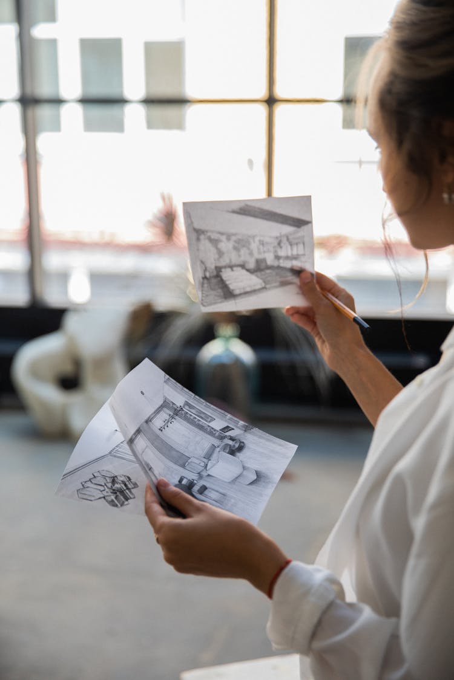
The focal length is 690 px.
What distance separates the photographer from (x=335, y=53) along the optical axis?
321 cm

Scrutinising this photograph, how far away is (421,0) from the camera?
0.69m

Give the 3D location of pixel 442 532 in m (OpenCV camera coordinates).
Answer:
(0.19, 0.17, 0.62)

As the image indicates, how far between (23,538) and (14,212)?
191cm

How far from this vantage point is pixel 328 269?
3.46m

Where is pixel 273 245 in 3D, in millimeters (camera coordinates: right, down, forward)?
(78, -157, 1149)

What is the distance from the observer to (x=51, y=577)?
2119mm

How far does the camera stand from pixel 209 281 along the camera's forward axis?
1.15m

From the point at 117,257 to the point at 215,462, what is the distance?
282 cm

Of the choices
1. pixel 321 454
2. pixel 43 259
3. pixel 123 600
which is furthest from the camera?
pixel 43 259

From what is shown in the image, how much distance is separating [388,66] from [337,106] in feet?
8.74

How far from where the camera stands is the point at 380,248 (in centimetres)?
344

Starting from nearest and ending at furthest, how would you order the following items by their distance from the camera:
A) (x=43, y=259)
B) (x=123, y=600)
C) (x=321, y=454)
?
(x=123, y=600) < (x=321, y=454) < (x=43, y=259)

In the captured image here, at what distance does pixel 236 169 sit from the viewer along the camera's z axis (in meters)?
3.35

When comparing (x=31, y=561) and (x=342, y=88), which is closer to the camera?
(x=31, y=561)

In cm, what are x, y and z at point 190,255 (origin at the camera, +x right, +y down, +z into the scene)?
(-6, -14, 113)

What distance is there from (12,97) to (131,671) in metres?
2.83

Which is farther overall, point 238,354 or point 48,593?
point 238,354

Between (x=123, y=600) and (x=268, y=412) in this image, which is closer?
(x=123, y=600)

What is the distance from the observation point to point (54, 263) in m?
3.69

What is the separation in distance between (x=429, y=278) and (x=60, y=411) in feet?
6.31

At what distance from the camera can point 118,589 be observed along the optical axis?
2070mm

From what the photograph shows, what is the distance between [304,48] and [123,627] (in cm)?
260
